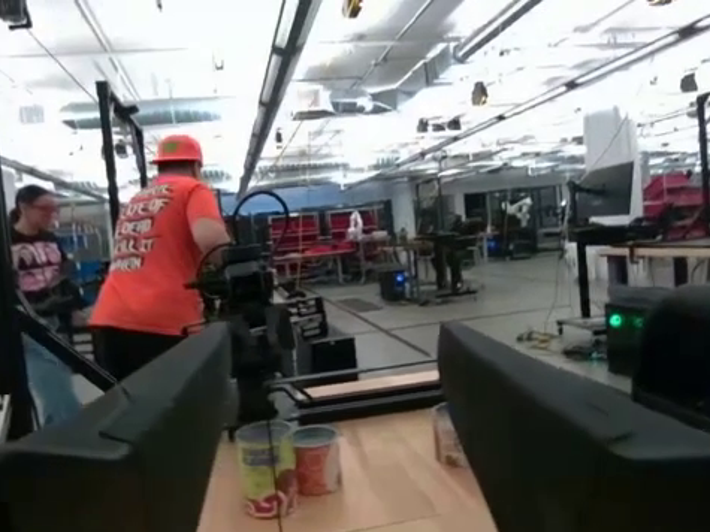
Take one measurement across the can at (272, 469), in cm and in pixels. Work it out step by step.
Physical size ≈ 5.7 cm
Edges: (241, 472), (295, 467)
Size in the image = √((295 − 241)² + (472 − 467)²) = 54 px
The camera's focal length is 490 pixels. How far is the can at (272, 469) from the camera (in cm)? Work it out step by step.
Depth = focal length × physical size ÷ size in the image = 490 × 5.7 ÷ 54 = 51.7 cm
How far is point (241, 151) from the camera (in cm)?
504.9
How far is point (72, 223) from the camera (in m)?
4.74
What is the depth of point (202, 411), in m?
0.08
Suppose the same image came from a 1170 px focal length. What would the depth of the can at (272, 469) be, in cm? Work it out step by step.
Depth = focal length × physical size ÷ size in the image = 1170 × 5.7 ÷ 54 = 123.5 cm
